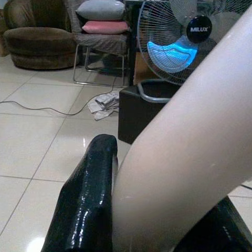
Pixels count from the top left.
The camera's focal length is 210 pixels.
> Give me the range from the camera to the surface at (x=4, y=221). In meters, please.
0.717
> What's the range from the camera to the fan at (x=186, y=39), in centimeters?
76.7
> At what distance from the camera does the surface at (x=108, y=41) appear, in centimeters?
145.0
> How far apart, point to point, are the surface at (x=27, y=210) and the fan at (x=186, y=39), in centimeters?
84.2
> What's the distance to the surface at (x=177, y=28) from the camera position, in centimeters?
76.4
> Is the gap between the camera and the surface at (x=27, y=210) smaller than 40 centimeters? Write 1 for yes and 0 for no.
0
